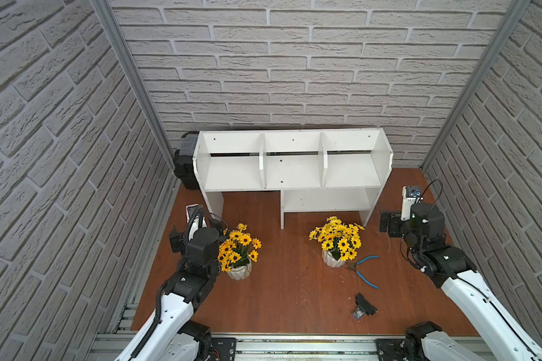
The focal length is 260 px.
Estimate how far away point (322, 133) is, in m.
0.839
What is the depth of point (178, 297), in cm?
53.9
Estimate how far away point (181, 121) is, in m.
1.111
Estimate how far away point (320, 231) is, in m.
0.846
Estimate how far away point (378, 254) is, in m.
0.959
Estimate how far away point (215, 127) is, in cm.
113.0
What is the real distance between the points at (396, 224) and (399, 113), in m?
0.572
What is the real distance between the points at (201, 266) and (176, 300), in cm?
8.3
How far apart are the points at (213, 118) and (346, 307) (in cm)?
87.4
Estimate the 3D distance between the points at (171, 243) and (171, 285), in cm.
15.2
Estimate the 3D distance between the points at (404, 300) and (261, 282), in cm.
47.4
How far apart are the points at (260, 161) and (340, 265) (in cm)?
45.5
